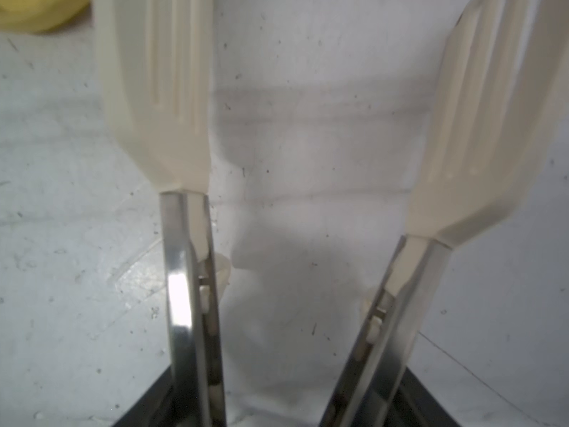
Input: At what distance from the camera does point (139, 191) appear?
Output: roughly 10.1cm
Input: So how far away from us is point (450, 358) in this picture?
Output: roughly 10.5cm
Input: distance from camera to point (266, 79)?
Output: roughly 9.8cm
